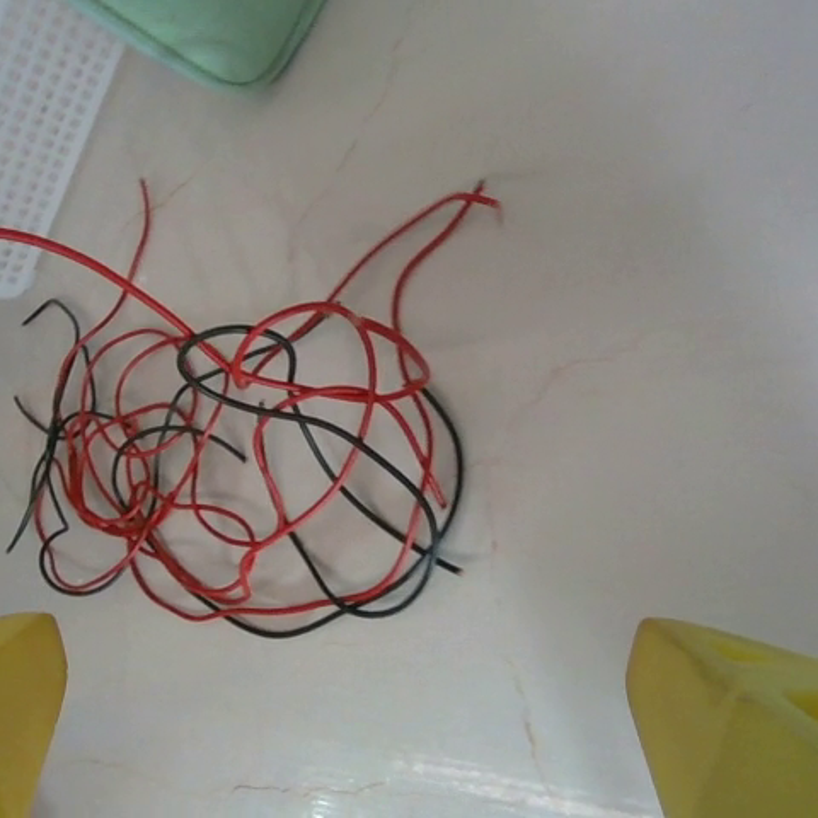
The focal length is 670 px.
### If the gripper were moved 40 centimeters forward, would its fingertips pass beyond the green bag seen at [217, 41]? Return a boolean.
true

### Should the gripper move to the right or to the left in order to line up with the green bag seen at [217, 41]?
left

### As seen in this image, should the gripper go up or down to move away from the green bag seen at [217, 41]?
down

